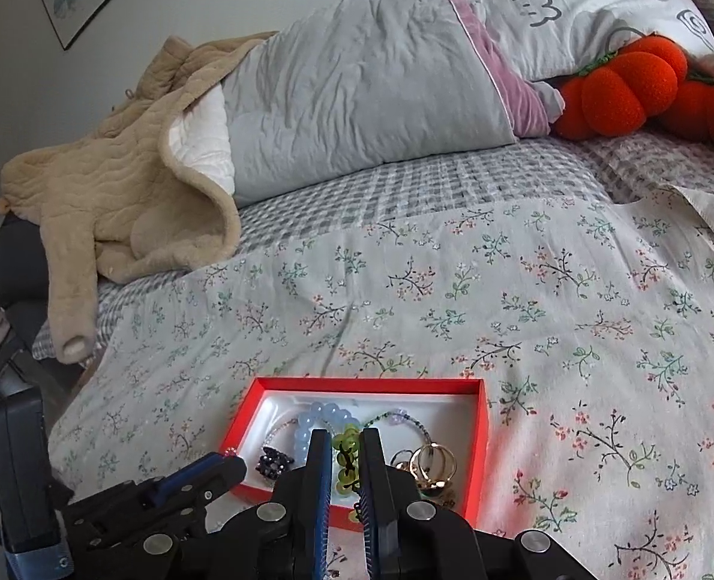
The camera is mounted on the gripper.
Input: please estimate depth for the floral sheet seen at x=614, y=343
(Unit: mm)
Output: 245 mm.
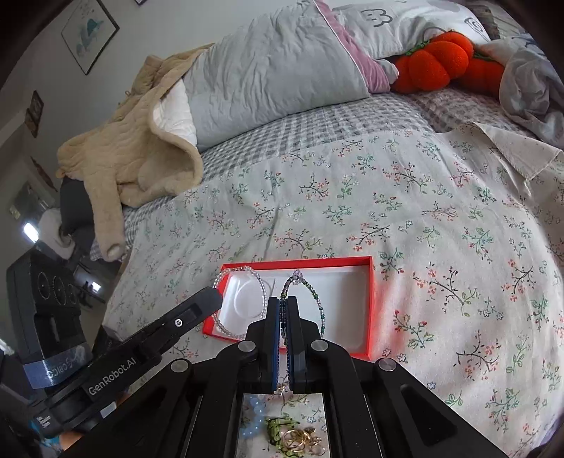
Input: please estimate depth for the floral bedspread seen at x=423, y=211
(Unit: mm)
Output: 261 mm.
